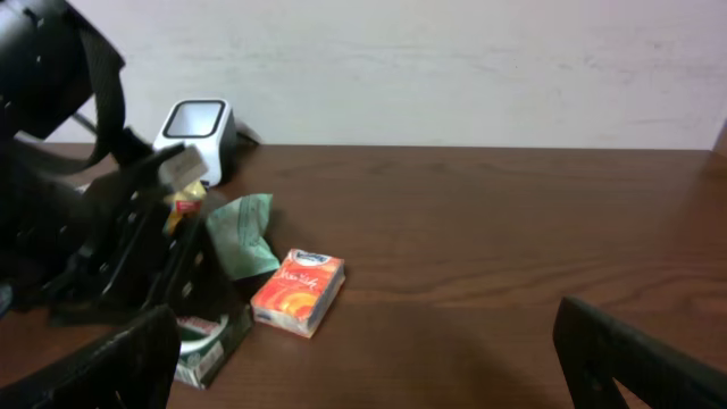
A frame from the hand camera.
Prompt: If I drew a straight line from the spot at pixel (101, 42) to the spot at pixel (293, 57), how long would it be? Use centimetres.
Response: My estimate is 38.4 cm.

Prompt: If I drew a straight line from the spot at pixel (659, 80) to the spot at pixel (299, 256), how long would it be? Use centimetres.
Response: My estimate is 58.0 cm.

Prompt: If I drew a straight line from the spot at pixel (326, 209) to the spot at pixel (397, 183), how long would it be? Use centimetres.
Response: My estimate is 11.0 cm.

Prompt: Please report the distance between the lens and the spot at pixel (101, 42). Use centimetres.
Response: Estimated at 18.2 cm.

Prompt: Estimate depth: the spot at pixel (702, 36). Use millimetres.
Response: It's 504 mm away.

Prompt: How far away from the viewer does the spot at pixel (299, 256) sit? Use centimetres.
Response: The camera is 32.7 cm from the spot at pixel (299, 256).

